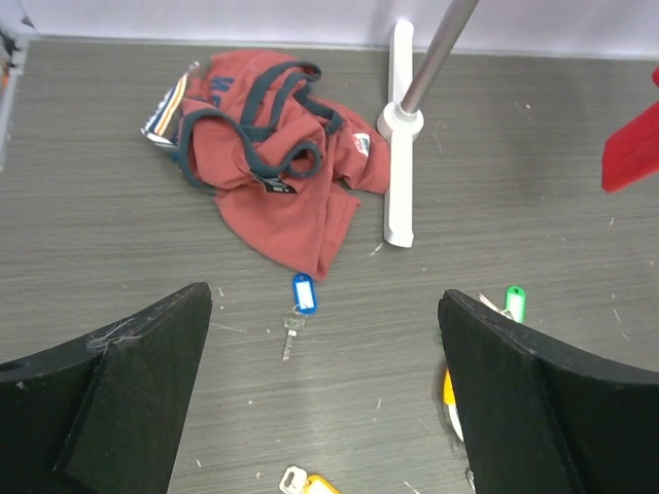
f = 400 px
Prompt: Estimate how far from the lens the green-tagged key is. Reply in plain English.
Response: About 479 mm from the camera.

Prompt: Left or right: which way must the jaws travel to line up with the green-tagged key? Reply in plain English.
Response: Right, I think.

